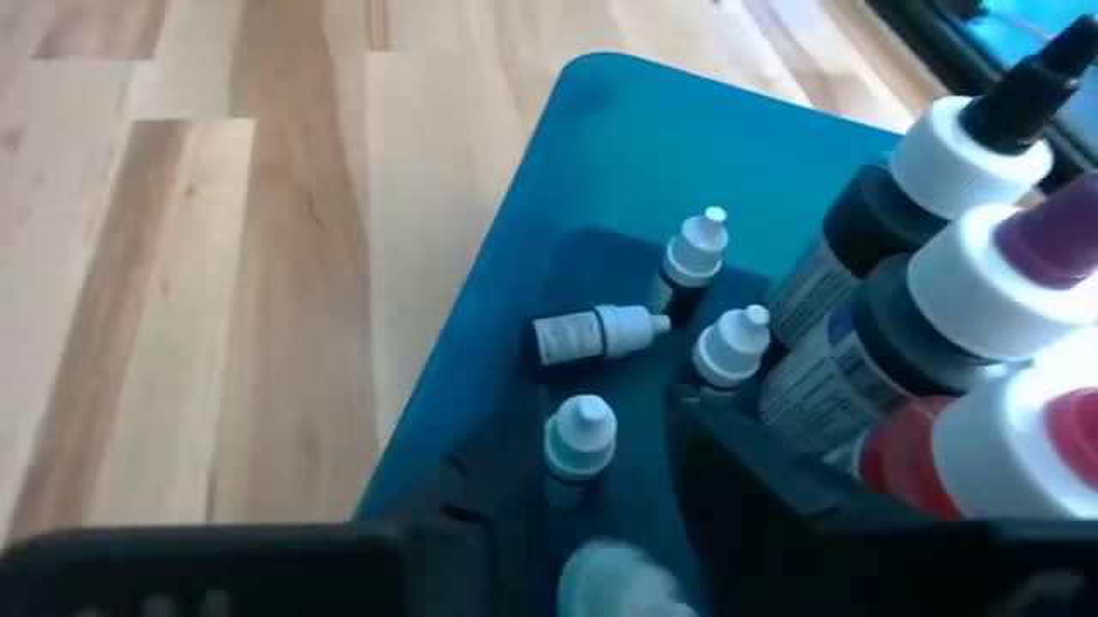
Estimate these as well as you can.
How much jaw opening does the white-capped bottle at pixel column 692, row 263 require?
Just about 17 millimetres.
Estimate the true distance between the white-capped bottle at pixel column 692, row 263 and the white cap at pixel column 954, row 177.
Straight line: 70 millimetres.
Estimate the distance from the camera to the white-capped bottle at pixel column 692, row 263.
Roughly 170 millimetres from the viewpoint.
